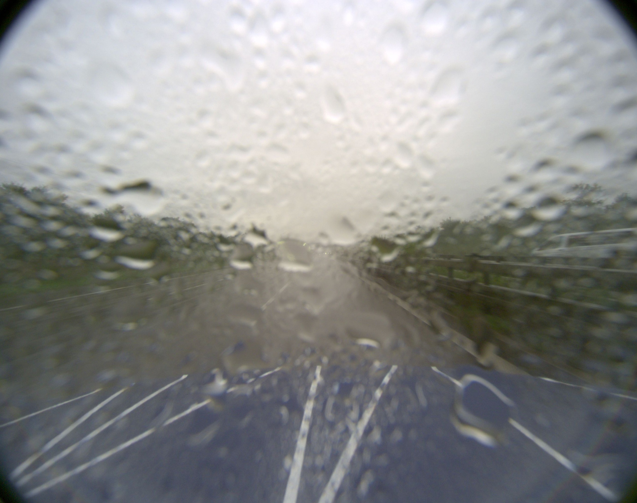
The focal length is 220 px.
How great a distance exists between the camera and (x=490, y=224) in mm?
38923

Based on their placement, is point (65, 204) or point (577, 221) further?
point (577, 221)

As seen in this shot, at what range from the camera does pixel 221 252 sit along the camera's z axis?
4083cm

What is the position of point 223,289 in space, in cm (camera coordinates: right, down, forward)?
(-440, 164, 1024)

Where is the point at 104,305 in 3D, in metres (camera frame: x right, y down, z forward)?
(-7.36, 1.78, 7.67)

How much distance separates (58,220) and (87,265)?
366cm

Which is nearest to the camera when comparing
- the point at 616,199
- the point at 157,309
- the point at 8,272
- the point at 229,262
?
the point at 157,309

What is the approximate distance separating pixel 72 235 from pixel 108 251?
254 centimetres

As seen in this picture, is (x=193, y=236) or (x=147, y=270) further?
(x=193, y=236)

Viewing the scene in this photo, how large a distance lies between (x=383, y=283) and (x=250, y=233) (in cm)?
4999

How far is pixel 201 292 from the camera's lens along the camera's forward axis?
32.6 ft

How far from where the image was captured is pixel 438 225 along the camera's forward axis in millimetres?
57146

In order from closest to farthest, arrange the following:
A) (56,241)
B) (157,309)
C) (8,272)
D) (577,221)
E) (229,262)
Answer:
1. (157,309)
2. (8,272)
3. (56,241)
4. (577,221)
5. (229,262)

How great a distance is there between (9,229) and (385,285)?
953 inches

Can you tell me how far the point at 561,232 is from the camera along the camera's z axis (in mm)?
26374

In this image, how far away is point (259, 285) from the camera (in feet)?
38.0

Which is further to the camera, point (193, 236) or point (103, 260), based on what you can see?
point (193, 236)

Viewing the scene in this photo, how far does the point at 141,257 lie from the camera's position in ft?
75.2

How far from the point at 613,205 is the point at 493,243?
42.3 ft

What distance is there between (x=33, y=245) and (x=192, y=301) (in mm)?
18230

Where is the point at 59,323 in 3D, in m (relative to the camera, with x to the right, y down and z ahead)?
(-6.70, 1.77, 5.75)

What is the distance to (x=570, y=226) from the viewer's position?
25.6 m

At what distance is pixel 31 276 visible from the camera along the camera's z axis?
43.1ft
